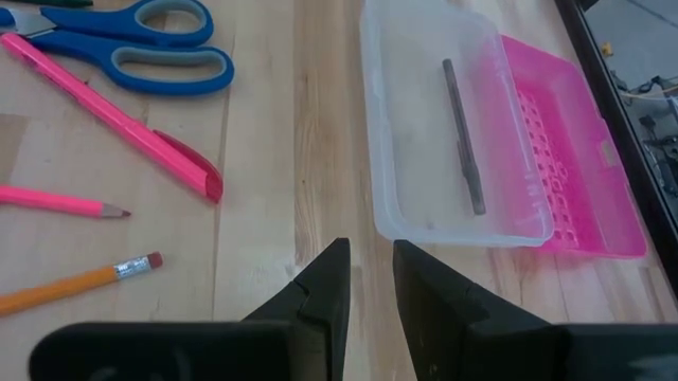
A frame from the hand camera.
Prompt: can u tell if the black pen at (469, 168) is left or right of gripper
Response: Aligning the TCP with the black pen at (469, 168) requires a shift to the right.

Prompt: I want to know the distance between the gripper fingertips and the orange pencil at (27, 297). No need to be exact.
Response: Distance from the claw tips to the orange pencil at (27, 297) is estimated at 15 cm.

Prompt: how much to nudge the hand left or right for the thin pink pen at (17, 196)
No need to be exact.
Response: The lateral shift required before the jaws line up with the thin pink pen at (17, 196) is 16 cm left.

Prompt: How far away along the pointing direction is the black pen at (469, 168) from the gripper fingertips? No need to be exact.
Response: The gripper's remaining advance to be level with the black pen at (469, 168) is 17 cm.

